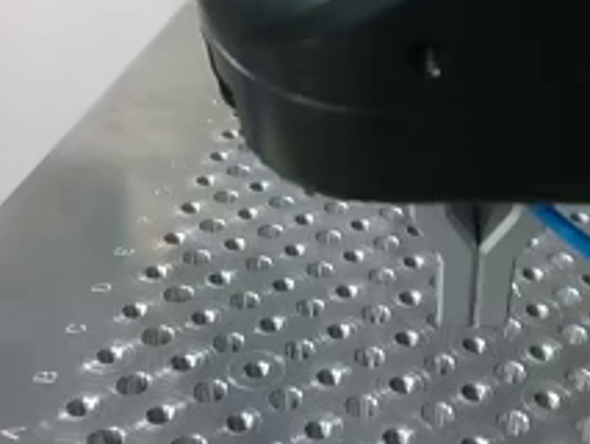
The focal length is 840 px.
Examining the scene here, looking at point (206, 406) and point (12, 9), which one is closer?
point (206, 406)

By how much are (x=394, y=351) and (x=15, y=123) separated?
1.355 m

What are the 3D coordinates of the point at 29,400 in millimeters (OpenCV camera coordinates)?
(-67, 46, 224)

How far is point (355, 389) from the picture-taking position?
0.225m

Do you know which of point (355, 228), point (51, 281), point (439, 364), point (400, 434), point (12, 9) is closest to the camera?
point (400, 434)

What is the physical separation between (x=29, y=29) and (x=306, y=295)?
1.244m

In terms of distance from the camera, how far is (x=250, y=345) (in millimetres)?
241

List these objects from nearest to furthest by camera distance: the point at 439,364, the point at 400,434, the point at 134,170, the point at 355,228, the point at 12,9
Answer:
the point at 400,434 → the point at 439,364 → the point at 355,228 → the point at 134,170 → the point at 12,9

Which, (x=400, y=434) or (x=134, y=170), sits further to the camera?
(x=134, y=170)

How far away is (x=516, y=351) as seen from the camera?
23.8 cm

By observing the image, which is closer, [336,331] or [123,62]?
[336,331]

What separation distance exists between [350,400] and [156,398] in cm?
5.0

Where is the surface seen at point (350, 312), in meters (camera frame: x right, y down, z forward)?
(0.017, 0.027, 0.254)

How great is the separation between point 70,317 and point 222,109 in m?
0.149

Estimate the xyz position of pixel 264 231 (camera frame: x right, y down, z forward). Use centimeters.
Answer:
(-1.0, 0.3, 29.5)

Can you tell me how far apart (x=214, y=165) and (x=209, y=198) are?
2.5 centimetres

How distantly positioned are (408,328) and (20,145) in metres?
1.364

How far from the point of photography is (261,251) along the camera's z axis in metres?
0.282

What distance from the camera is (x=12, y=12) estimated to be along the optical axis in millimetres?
1381

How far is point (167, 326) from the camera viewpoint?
0.249m

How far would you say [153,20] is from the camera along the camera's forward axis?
1.348 metres

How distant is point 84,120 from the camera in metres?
0.363

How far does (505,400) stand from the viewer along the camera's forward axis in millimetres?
220
